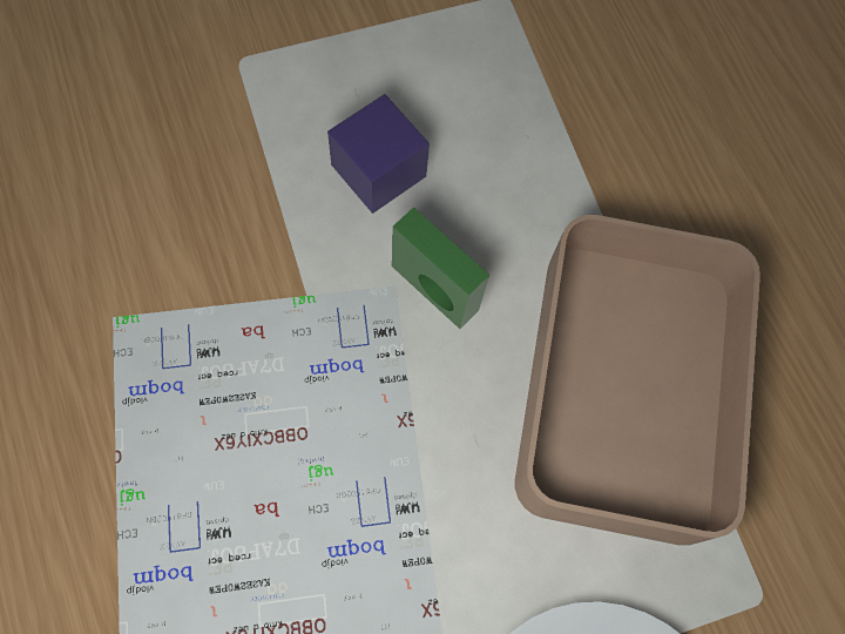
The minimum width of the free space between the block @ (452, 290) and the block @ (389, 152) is 41 mm.
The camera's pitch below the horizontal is 70°.
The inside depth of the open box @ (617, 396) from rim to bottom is 53 mm.
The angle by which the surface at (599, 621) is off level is 19°.
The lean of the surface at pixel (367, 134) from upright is 90°.
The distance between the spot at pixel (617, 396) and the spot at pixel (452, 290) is 147 mm.
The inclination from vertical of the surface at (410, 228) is 90°.
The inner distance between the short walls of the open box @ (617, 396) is 203 mm.
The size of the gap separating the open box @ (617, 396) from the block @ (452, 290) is 46 mm.
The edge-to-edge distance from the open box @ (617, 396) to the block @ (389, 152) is 118 mm.
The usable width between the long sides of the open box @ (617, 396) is 135 mm.
